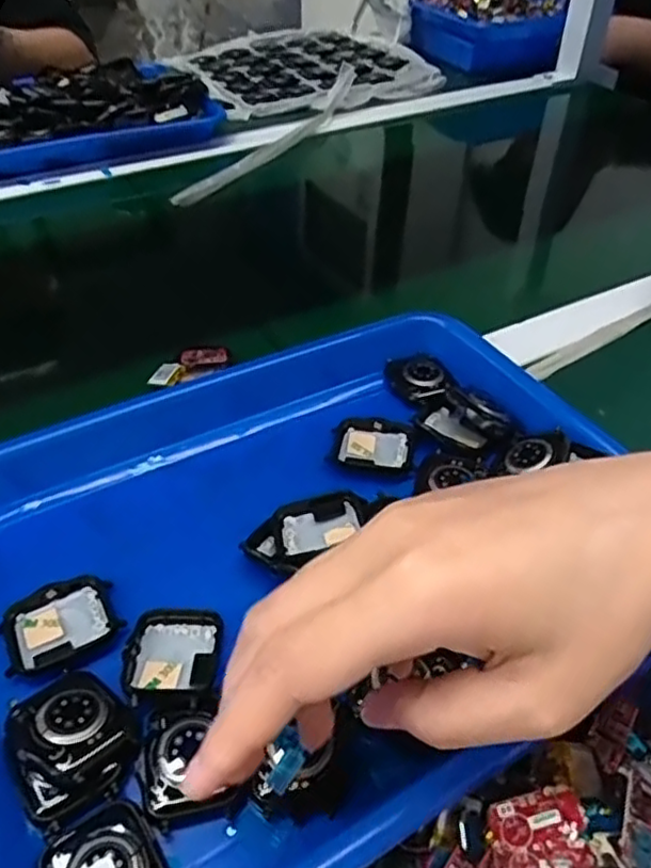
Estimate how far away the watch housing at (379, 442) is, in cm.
37.9
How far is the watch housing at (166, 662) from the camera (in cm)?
28.5
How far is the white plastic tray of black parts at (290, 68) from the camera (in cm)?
90.6
